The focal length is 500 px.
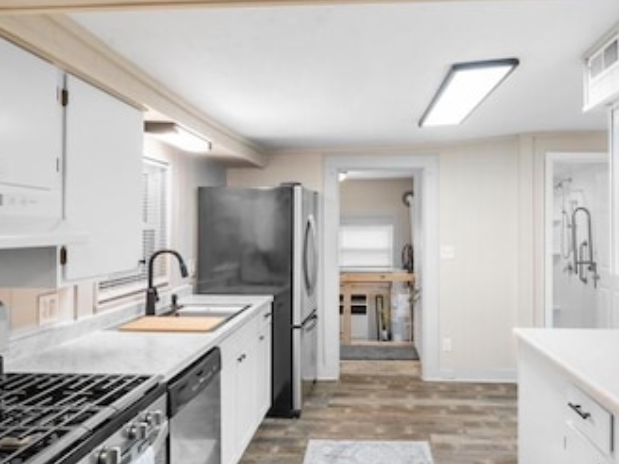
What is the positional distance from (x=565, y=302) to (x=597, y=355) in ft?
14.6

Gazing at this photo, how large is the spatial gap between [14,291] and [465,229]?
377 centimetres

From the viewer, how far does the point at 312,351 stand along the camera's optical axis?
4517 millimetres

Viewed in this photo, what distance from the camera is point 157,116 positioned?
2.90 m

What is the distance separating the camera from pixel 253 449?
3343mm

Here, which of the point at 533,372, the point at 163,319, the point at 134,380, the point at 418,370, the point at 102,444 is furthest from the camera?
the point at 418,370

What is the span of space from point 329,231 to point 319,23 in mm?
3094

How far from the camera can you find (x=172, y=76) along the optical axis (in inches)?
106

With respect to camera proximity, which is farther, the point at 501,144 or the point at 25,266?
the point at 501,144

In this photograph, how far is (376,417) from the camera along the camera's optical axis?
3862mm

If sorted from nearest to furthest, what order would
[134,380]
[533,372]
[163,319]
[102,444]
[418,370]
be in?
[102,444], [134,380], [533,372], [163,319], [418,370]

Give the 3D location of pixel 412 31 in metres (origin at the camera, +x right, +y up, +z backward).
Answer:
(0.44, 0.83, -2.06)

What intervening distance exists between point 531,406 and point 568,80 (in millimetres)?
1808

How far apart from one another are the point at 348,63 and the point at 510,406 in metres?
3.09

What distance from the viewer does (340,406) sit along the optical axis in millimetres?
4155

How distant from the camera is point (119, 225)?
2.39 metres

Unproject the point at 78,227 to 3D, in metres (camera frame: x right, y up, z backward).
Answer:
(-0.89, 0.02, -2.05)

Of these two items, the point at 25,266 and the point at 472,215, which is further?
the point at 472,215

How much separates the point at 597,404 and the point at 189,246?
126 inches

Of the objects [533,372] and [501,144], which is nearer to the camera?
[533,372]

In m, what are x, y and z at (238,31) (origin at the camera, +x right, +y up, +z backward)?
(-0.28, 0.82, -2.09)

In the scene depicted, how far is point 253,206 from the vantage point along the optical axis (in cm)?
406

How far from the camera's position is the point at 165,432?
1.84m
